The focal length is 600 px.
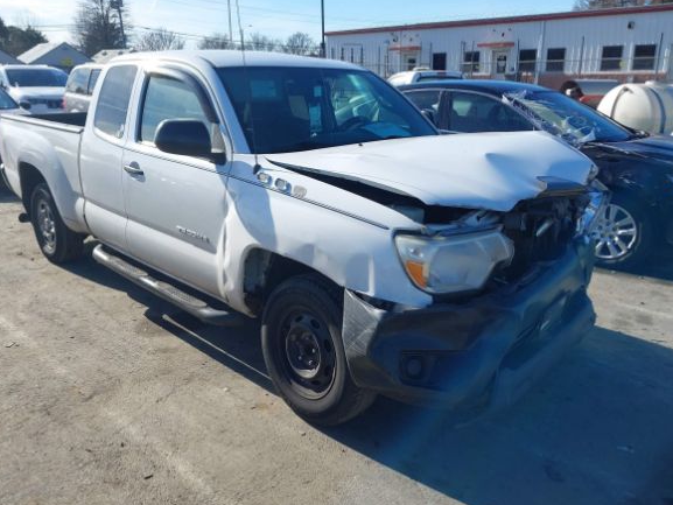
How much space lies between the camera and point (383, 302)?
2725 millimetres

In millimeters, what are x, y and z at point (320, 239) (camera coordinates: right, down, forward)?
(-81, -64, 2949)

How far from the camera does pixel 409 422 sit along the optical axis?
3.46 meters

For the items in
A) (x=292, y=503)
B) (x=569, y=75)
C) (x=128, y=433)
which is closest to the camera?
(x=292, y=503)

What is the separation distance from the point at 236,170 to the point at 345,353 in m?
1.28

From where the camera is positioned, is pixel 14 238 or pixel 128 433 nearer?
pixel 128 433

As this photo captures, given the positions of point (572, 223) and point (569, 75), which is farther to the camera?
point (569, 75)

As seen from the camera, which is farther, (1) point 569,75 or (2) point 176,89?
(1) point 569,75

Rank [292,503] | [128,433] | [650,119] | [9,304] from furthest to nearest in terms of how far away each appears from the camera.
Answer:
[650,119]
[9,304]
[128,433]
[292,503]

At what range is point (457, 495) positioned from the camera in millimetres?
2888

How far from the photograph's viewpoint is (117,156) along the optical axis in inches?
176

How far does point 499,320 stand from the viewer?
9.00 feet

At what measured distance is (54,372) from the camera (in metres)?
4.02

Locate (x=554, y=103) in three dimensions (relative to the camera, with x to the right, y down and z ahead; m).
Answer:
(2.44, -1.67, 6.72)

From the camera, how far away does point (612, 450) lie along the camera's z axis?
3216 millimetres

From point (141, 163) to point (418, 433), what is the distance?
2600 millimetres

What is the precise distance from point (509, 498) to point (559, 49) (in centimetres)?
3787

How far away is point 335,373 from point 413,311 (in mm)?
694

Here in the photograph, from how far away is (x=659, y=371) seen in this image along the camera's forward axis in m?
4.09

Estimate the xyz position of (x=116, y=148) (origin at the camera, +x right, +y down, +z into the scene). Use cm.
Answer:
(-167, -79, 450)

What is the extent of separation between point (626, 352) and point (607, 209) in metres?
2.14

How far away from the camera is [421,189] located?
2.72 metres

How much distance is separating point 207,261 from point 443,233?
5.47 feet
